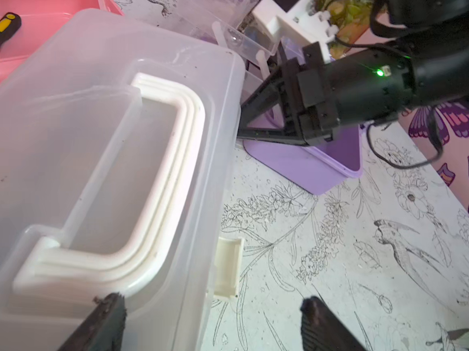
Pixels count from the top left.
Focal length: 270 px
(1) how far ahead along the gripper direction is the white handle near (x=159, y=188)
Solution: Approx. 0.040 metres.
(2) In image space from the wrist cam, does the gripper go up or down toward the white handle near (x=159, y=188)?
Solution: Up.
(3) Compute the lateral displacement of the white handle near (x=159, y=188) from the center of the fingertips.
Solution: Left 0.025 metres.
